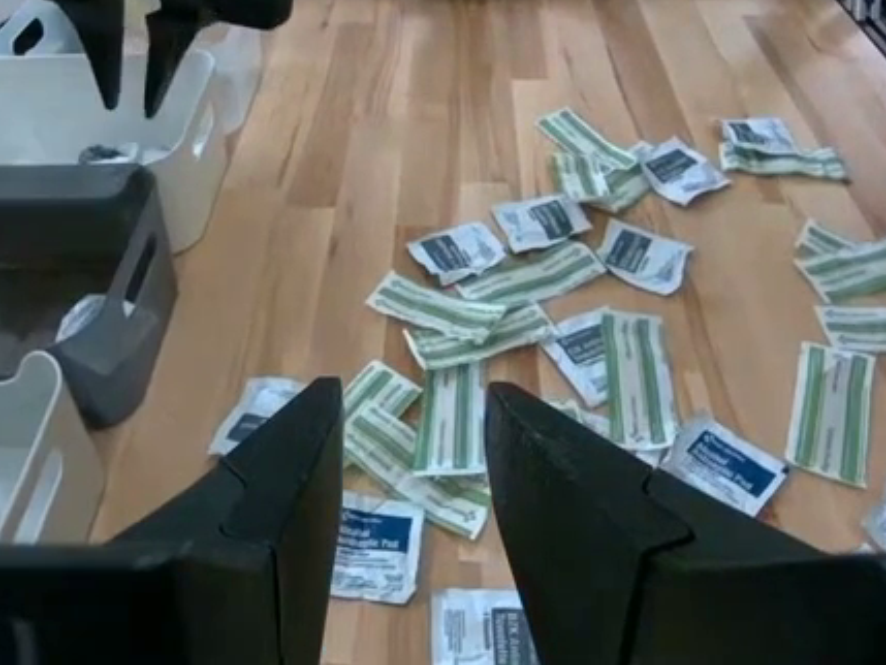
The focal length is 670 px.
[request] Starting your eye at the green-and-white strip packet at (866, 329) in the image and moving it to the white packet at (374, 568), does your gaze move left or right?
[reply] left
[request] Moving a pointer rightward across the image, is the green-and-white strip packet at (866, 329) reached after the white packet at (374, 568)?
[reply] yes
